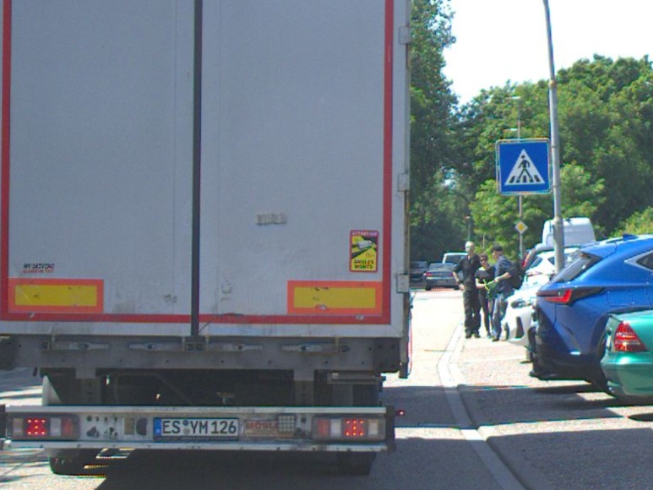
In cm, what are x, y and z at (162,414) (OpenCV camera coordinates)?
(-112, 115, 1970)

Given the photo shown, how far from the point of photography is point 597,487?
64.4 ft

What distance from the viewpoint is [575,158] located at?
43.0 metres

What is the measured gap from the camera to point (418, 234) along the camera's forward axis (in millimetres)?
16976

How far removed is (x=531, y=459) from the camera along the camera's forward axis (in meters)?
23.1

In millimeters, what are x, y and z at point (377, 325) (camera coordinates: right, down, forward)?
(295, 465, 16815)

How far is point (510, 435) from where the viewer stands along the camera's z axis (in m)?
26.9

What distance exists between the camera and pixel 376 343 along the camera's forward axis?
1686 cm

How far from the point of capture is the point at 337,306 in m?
16.9

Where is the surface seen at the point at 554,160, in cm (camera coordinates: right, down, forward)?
(341, -126, 4332)

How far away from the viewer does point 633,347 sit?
85.7ft

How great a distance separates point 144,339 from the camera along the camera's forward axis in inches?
663
